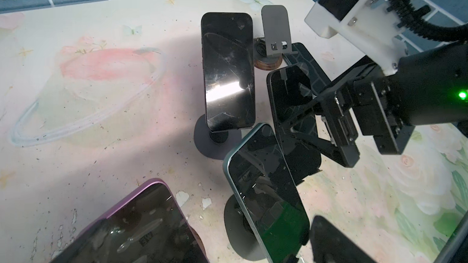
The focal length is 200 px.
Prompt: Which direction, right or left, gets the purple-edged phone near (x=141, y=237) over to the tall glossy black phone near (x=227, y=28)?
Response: right

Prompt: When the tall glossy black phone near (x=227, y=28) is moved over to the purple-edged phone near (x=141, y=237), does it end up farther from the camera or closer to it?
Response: closer

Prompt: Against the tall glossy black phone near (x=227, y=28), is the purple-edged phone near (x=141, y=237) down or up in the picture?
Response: down

